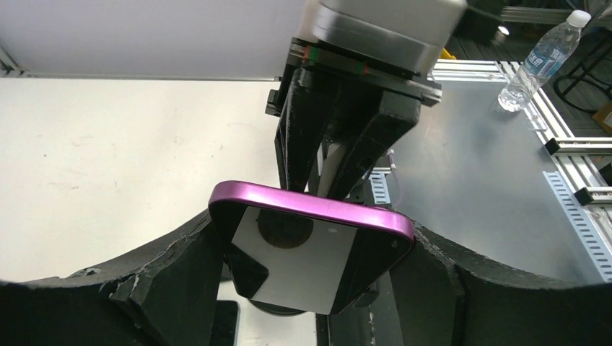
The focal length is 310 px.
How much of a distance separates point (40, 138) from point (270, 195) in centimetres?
71.1

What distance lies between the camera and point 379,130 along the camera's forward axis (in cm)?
16.6

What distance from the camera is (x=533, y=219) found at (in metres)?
0.588

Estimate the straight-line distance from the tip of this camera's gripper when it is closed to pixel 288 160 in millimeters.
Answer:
50

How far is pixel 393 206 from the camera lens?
58.1 cm

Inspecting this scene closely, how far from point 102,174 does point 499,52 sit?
251.0 centimetres

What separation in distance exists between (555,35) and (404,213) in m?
0.472

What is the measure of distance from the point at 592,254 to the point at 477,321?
69.0cm

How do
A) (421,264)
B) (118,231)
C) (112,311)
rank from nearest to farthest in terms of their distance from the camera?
(112,311) → (421,264) → (118,231)

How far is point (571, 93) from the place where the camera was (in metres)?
2.241

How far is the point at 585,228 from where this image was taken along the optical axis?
58.6cm

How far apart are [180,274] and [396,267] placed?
0.260 feet

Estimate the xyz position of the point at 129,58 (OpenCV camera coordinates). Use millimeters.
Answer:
(-427, -280, 733)

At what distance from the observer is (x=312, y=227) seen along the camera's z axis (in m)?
0.111

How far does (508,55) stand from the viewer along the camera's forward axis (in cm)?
217.4

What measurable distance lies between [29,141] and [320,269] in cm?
71.3

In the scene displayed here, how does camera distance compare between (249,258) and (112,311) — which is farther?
(249,258)

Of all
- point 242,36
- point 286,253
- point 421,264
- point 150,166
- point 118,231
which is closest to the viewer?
point 421,264

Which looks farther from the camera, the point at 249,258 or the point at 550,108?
the point at 550,108

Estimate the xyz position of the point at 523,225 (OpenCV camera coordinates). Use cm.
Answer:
(39.9, 9.2, 57.8)

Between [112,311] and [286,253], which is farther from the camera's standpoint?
[286,253]

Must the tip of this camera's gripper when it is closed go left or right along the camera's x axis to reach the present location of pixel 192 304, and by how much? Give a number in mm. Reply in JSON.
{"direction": "left", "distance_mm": 36}

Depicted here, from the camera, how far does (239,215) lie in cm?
11.2

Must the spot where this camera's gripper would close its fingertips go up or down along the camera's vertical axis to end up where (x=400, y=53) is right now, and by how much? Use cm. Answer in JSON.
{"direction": "up", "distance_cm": 5.9}

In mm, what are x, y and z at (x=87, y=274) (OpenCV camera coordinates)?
(-52, 23, 72)

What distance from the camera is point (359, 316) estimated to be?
0.464 meters

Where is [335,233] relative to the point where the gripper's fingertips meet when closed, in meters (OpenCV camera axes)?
(0.011, 0.002, -0.037)
